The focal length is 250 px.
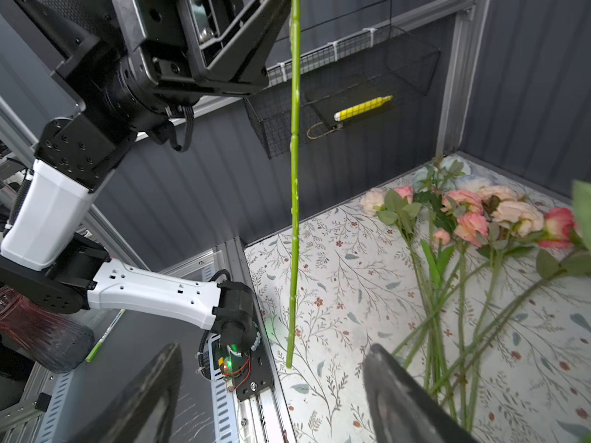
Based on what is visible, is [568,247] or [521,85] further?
[521,85]

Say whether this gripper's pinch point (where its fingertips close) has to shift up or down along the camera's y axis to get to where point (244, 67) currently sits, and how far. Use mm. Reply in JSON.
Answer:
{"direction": "up", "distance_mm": 145}

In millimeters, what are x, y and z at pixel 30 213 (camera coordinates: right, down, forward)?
(-289, -8, 245)

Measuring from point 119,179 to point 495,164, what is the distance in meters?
1.004

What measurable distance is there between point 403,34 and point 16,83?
0.790m

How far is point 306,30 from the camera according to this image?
527 mm

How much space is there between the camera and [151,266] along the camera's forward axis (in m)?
0.704

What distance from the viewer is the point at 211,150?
59.4cm

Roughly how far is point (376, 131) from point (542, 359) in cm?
56.7

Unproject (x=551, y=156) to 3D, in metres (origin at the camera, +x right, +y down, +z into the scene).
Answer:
(0.590, -0.143, 0.632)

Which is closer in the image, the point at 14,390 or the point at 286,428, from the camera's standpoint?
the point at 286,428

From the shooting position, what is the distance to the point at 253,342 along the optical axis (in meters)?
0.495

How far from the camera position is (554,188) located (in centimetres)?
65.7

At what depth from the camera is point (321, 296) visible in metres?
0.562

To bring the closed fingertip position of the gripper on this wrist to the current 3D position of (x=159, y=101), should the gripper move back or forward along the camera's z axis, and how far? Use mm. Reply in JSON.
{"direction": "forward", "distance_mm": 89}

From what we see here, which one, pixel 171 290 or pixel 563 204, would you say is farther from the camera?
pixel 563 204

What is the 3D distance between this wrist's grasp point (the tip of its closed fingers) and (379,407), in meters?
0.039

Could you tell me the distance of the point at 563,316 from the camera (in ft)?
1.482

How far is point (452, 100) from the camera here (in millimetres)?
765

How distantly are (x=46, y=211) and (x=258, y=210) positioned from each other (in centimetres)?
52.2

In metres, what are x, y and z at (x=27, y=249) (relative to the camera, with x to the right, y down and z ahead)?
(-0.315, 0.030, 0.264)

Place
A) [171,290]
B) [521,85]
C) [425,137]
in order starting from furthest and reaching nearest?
[425,137] > [521,85] > [171,290]

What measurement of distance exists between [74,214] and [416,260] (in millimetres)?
604

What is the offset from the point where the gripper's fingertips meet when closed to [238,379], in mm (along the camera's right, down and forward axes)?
(-100, 228, 368)

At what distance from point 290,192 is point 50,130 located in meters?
0.584

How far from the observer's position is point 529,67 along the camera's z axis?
1.960 feet

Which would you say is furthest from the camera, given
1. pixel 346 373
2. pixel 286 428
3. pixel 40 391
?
pixel 40 391
